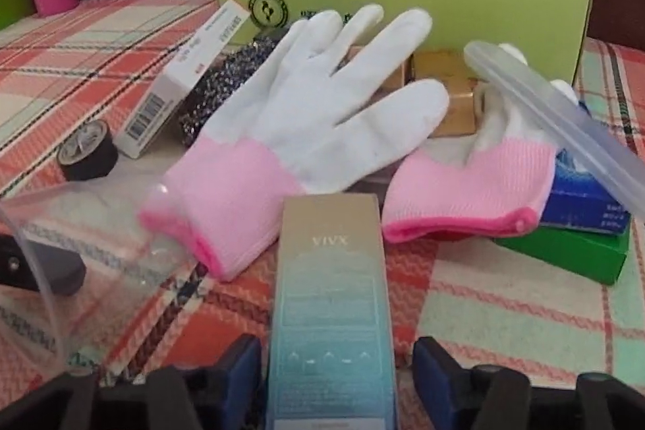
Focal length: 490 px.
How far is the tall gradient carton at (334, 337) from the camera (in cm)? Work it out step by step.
Real size ≈ 3.5 cm
Opposite edges: (269, 337), (392, 337)
Size in pixels = 392 − 269 = 123 px
Depth = focal length × real size ÷ size in pixels = 490 × 3.5 ÷ 123 = 13.9 cm
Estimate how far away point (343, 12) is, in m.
0.32
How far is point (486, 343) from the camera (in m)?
0.17
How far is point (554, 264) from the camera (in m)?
0.20
